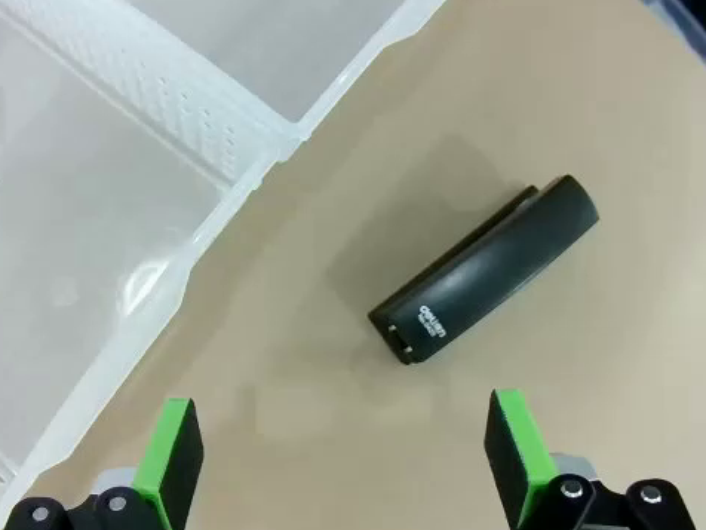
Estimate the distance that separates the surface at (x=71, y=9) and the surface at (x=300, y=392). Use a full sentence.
Measured point to point, the surface at (x=71, y=9) and the surface at (x=300, y=392) are 0.212 m apart.
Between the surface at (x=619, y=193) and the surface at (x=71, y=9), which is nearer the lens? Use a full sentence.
For the surface at (x=71, y=9) versus the surface at (x=619, y=193), closer to the camera is the surface at (x=71, y=9).
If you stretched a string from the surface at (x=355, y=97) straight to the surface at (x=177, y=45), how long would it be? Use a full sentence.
The straight-line distance between the surface at (x=355, y=97) and the surface at (x=177, y=45) is 0.113 m.
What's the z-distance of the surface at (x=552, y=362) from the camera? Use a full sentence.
The range from the camera to the surface at (x=552, y=362) is 0.280 m.
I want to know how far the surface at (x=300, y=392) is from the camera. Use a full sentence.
From where the picture was taken, the surface at (x=300, y=392) is about 0.254 m away.
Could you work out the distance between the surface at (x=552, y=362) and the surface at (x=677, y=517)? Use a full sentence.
From the surface at (x=552, y=362) to the surface at (x=677, y=517) it is 0.206 m.
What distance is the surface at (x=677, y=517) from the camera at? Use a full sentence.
Measured from the camera, the surface at (x=677, y=517) is 0.081 m away.
